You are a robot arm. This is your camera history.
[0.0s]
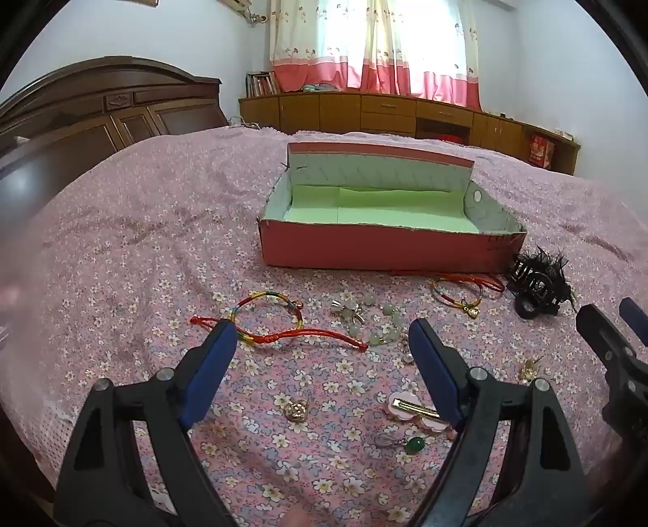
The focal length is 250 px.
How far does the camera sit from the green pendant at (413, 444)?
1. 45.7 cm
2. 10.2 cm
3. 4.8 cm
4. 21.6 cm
2
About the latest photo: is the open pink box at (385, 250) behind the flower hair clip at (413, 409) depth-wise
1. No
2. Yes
2
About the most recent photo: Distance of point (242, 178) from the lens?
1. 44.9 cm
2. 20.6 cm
1
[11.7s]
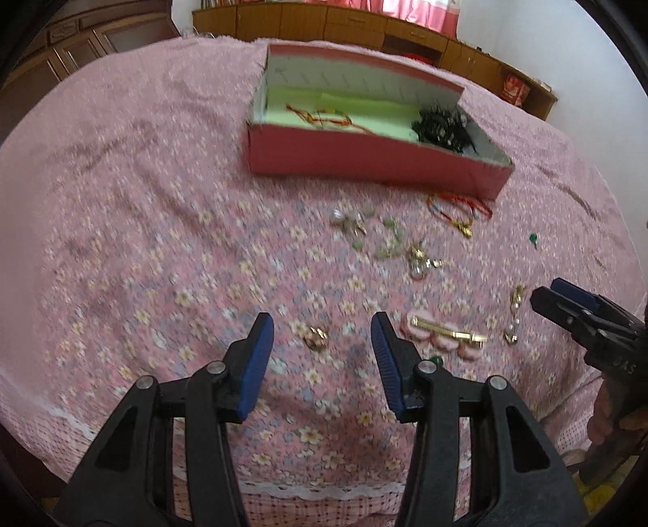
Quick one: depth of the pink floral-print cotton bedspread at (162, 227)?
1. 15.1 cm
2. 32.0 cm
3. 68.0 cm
1
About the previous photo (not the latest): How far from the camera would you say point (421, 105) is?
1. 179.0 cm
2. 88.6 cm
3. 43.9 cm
1
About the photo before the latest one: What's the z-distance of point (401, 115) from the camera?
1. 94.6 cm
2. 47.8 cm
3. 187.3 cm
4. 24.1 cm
3
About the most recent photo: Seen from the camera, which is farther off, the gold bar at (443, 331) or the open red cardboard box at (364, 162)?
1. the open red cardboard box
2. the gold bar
1
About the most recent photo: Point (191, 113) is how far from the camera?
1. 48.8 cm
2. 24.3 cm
2
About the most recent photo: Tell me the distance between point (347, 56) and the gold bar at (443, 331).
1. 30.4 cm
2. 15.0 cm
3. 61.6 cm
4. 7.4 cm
1
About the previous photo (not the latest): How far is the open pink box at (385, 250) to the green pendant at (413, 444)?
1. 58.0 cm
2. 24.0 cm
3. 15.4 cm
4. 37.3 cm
3
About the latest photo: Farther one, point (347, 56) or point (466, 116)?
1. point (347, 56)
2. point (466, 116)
2
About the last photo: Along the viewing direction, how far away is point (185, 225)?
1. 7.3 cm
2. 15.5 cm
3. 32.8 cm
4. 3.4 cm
2
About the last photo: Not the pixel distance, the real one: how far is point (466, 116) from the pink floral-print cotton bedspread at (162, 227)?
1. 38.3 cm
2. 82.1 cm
1
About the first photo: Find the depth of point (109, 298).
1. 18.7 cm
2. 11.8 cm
1
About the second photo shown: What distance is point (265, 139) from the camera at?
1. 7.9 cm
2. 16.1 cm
2
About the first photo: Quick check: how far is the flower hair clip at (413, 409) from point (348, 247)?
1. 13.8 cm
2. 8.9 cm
1
